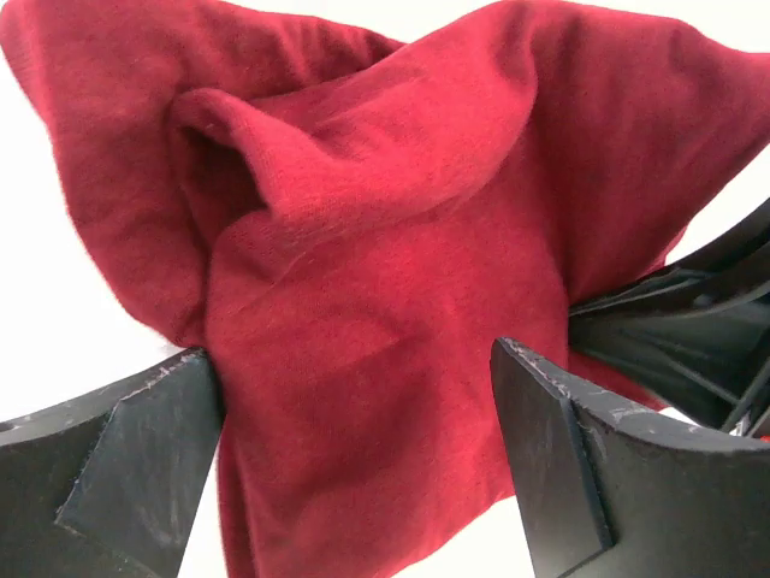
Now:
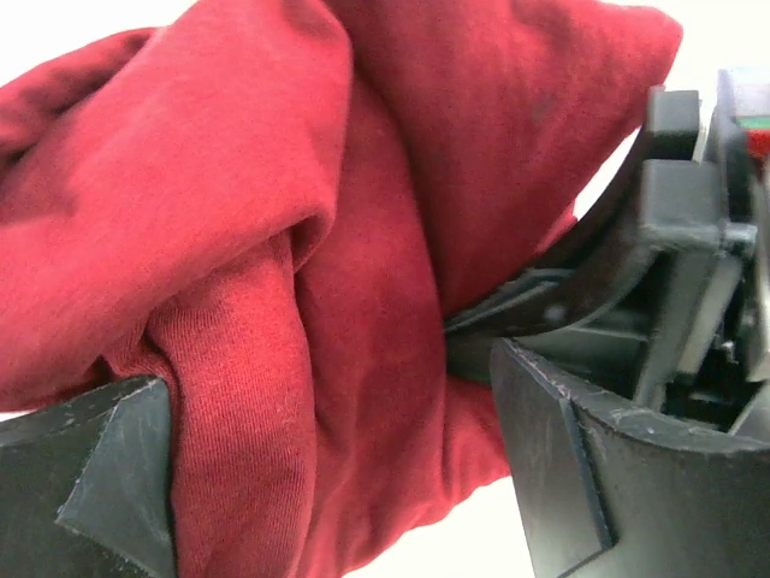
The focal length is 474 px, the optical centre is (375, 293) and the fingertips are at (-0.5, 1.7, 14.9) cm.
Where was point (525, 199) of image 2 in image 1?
[655, 210]
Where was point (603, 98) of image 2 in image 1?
[736, 131]
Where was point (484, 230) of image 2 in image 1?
[616, 234]
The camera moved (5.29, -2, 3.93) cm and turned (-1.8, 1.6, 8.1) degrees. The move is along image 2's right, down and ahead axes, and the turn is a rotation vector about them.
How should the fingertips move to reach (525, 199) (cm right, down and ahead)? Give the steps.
Match in image 1: (655, 210)
Lens distortion: small
Corrected for the turn = (655, 210) rotated by (1.8, -1.6, -8.1) degrees = (624, 159)
Shift in x = 624 − 525 = 99 px
Pixels from centre = 624 − 375 = 249 px
Depth = (focal length × move right − pixels from centre × move ahead) ÷ shift = (474 × 5.29 − 249 × 3.93) ÷ 99 = (2507.46 − 978.57) ÷ 99 = 1528.89 ÷ 99 = 15.4 cm
Right of the camera = (x − centre x) × depth ÷ focal length = (525 − 375) × 15.4 ÷ 474 = 4.9 cm
Down from the camera = (y − centre y) × depth ÷ focal length = (199 − 293) × 15.4 ÷ 474 = -3.1 cm
Offset = (right, down, depth) − fingertips = (4.9, -3.1, 15.4) − (-0.5, 1.7, 14.9) = (5.4, -4.8, 0.5) cm
Would the fingertips close on that exact spot? no
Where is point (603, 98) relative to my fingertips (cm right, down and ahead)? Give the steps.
Match in image 1: (736, 131)
Lens distortion: small
Corrected for the turn = (736, 131) rotated by (1.8, -1.6, -8.1) degrees = (693, 69)
Shift in x = 693 − 603 = 90 px
Pixels from centre = 693 − 375 = 318 px
Depth = (focal length × move right − pixels from centre × move ahead) ÷ shift = (474 × 5.29 − 318 × 3.93) ÷ 90 = (2507.46 − 1249.74) ÷ 90 = 1257.72 ÷ 90 = 14.0 cm
Right of the camera = (x − centre x) × depth ÷ focal length = (603 − 375) × 14.0 ÷ 474 = 6.7 cm
Down from the camera = (y − centre y) × depth ÷ focal length = (98 − 293) × 14.0 ÷ 474 = -5.8 cm
Offset = (right, down, depth) − fingertips = (6.7, -5.8, 14.0) − (-0.5, 1.7, 14.9) = (7.2, -7.5, -0.9) cm
Would the fingertips close on that exact spot? no
